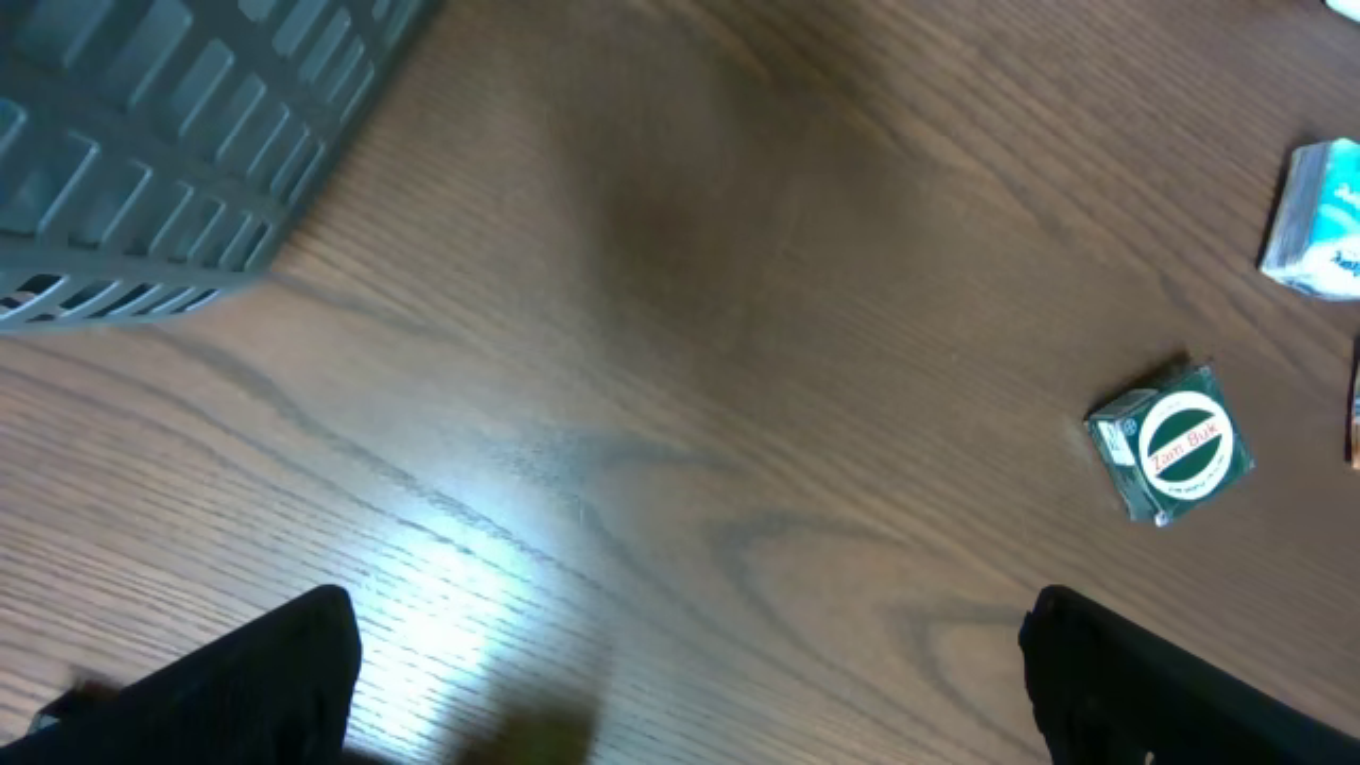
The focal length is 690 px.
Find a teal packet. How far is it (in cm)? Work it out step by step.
Position in the image: (1310, 262)
Edges: (1310, 147), (1310, 294)
Span in pixels = 294 - 147 = 147 px
Actual span ≈ 8.0 cm
Depth = focal length · actual span / span in pixels = 690 · 8.0 / 147 = 37.6 cm
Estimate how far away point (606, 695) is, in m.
0.334
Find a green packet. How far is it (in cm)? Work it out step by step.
Position in the image: (1174, 449)
Edges: (1112, 475), (1231, 418)
Span in pixels = √((1231 - 1112)² + (475 - 418)²) = 132 px
Actual span ≈ 6.7 cm
Depth = focal length · actual span / span in pixels = 690 · 6.7 / 132 = 35.0 cm
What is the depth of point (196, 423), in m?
0.305
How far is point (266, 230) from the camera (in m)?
0.280
